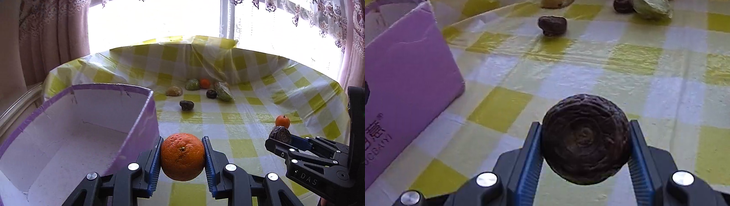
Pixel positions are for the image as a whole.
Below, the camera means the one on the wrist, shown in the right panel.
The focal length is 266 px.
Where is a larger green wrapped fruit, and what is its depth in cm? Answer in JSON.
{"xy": [651, 3], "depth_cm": 34.8}
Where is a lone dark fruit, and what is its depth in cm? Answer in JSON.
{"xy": [552, 24], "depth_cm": 36.3}
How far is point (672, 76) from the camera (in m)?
0.27
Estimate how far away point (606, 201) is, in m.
0.17
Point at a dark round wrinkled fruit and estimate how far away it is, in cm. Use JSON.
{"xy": [586, 141], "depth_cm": 10.4}
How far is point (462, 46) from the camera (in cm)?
40.0
